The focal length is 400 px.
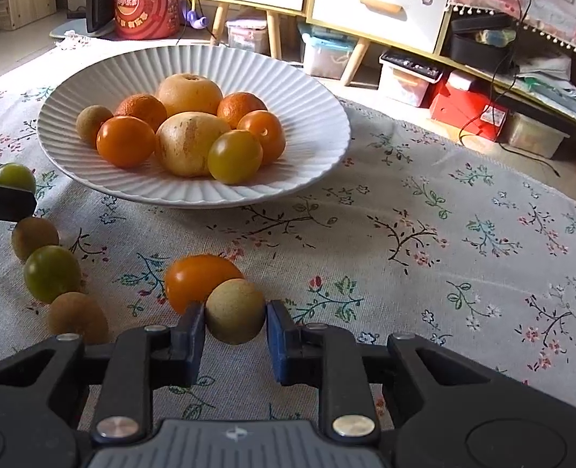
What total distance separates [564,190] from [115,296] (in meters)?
1.22

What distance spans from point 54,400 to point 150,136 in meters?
0.18

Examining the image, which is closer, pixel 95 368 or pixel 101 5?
pixel 95 368

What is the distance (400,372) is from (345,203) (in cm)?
18.1

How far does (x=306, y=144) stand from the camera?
0.25m

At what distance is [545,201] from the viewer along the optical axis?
1.021ft

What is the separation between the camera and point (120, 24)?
117.3cm

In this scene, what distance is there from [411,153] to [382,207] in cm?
8.0

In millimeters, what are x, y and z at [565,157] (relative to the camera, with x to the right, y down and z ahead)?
(950, -239, 1096)

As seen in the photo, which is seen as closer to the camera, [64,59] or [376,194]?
[376,194]

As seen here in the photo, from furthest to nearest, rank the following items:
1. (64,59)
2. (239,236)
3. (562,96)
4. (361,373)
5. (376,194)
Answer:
(562,96) > (64,59) > (376,194) > (239,236) > (361,373)

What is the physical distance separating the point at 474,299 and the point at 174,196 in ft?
0.58

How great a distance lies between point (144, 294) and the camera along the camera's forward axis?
18.6 centimetres

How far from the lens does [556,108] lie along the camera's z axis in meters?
0.87

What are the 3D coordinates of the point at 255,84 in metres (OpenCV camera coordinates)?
(-0.024, -0.120, 0.305)

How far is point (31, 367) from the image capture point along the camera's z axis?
0.07m

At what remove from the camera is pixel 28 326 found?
0.15 metres

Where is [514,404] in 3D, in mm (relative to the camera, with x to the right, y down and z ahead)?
(42, 31, 60)

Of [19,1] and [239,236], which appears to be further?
[19,1]

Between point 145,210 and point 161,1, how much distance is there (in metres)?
1.24

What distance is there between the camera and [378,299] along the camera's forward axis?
0.20m

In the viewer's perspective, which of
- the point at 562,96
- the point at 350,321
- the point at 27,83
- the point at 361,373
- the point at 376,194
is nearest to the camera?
the point at 361,373

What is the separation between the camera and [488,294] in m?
0.22
